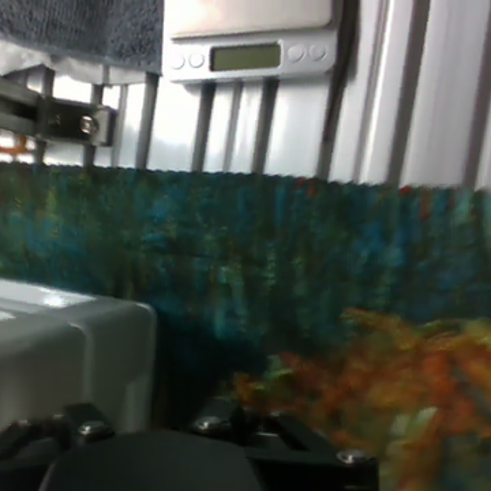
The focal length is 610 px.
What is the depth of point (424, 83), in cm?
35.2
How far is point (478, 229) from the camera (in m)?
0.34
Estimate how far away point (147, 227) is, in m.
0.41
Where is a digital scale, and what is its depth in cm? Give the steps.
Position in the image: (235, 40)
Endpoints: (164, 40), (337, 40)
Size in pixels = 337 − 164 = 173 px
Actual size ≈ 10.4 cm
Depth = focal length × actual size ÷ size in pixels = 610 × 10.4 ÷ 173 = 36.7 cm
